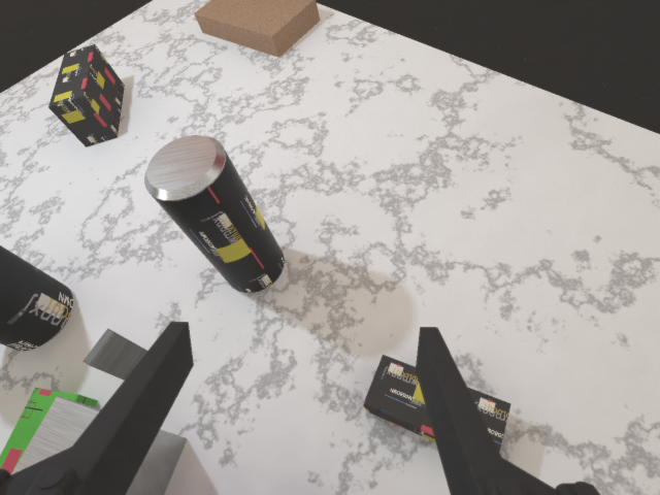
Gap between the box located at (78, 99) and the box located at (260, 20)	14 centimetres
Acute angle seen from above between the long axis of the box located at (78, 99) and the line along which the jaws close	77°
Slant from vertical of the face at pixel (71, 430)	90°
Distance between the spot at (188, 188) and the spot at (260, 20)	39 centimetres
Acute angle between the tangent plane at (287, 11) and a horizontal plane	0°
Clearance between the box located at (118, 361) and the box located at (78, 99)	30 centimetres
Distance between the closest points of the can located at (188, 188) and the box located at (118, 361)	8 centimetres
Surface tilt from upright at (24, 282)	0°
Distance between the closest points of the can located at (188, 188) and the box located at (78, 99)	26 centimetres
